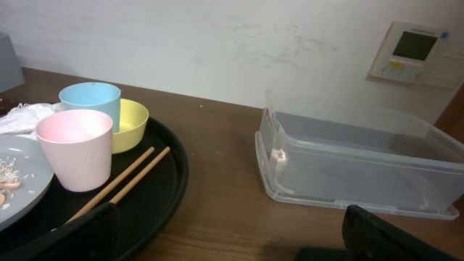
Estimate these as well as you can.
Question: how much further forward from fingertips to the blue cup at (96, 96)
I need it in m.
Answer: 0.277 m.

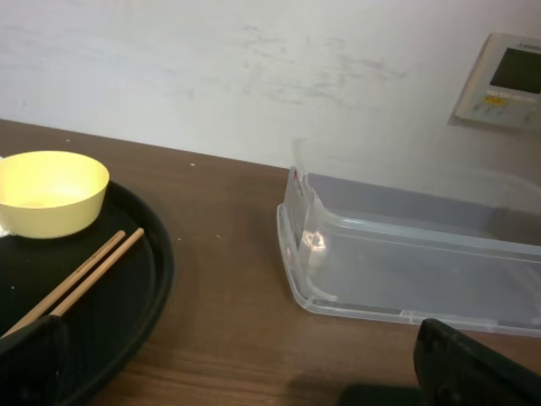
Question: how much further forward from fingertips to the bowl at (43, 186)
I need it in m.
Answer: 0.307 m.

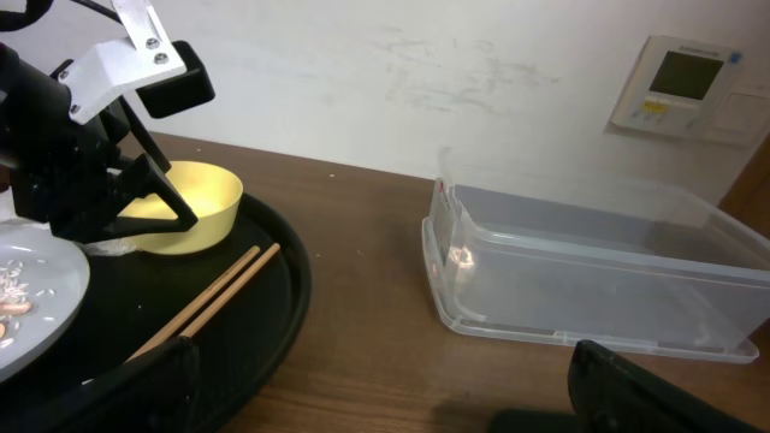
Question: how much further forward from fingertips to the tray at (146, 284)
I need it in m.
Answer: 0.197 m.

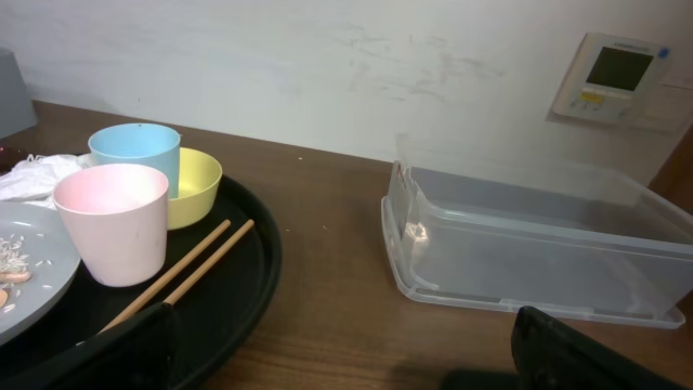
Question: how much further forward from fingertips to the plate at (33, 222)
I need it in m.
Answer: 0.207 m.

